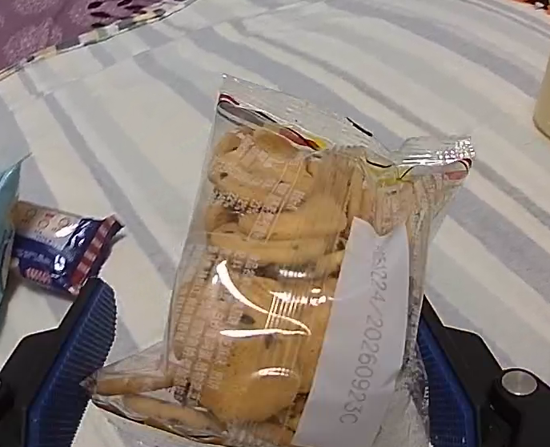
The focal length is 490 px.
Question: Guess how far the surface at column 415, row 74 is from the lens.
Answer: It's 396 millimetres away.

Question: I'm trying to tell which is farther from the camera, the surface at column 50, row 85 or the surface at column 232, row 384.
Answer: That's the surface at column 50, row 85.

Question: What's the camera depth reading for the surface at column 255, row 138?
Answer: 122 millimetres from the camera.

Question: So is the surface at column 238, row 278 further from the camera than 200 millimetres, would you say? True or false?
Answer: false

